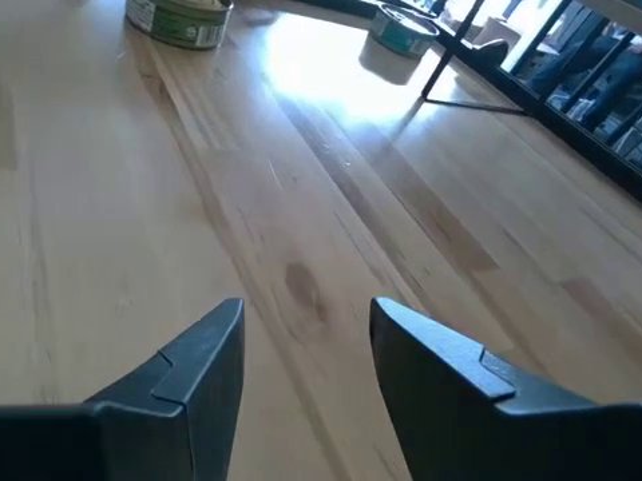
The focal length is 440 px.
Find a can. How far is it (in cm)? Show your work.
Pixel: (186, 22)
Edges: (133, 24), (225, 24)
Size in pixels = 225 - 133 = 92 px
Actual size ~ 7.3 cm
Depth = focal length * actual size / size in pixels = 440 * 7.3 / 92 = 34.9 cm
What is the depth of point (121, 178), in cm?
22.0
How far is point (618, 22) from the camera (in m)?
0.31
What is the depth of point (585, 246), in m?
0.35
